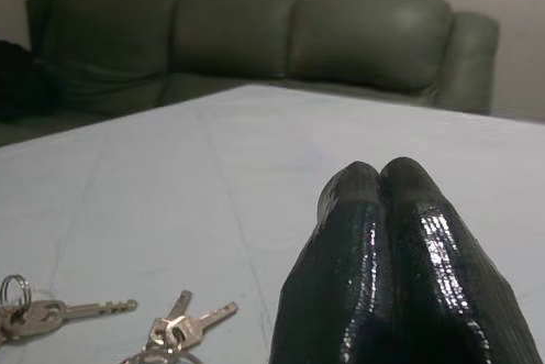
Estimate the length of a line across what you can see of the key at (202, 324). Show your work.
Real size ≈ 3.5 cm
Edges: (166, 339), (235, 312)
Size in pixels = √((235 − 166)² + (339 − 312)²) = 74 px
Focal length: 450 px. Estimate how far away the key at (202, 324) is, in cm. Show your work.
Distance = focal length × real size / size in pixels = 450 × 3.5 / 74 = 21.3 cm
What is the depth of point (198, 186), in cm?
37.4
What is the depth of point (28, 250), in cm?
26.6
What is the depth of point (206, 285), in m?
0.248
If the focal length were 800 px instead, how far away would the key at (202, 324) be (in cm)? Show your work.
Distance = focal length × real size / size in pixels = 800 × 3.5 / 74 = 37.8 cm
